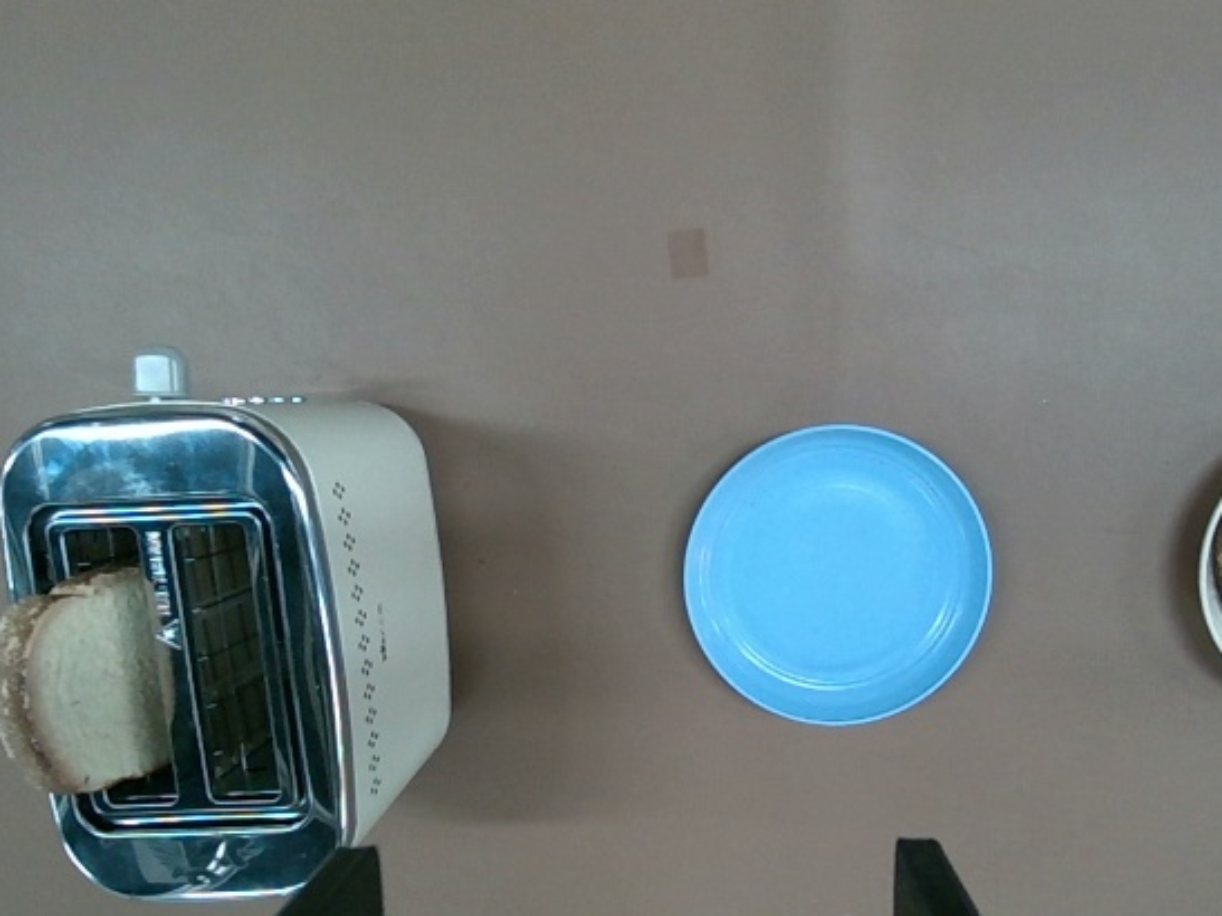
1. Not the length, the width: how wide is the plate at x=838, y=546 in millimetres? Digits only.
198
2. Which lies at the greater depth: the toaster or the plate at x=838, y=546?
plate
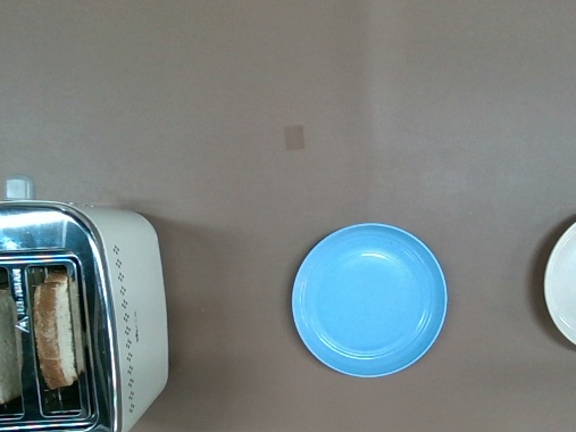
3. Which lies at the greater depth: the plate at x=369, y=289 or the toaster?
plate
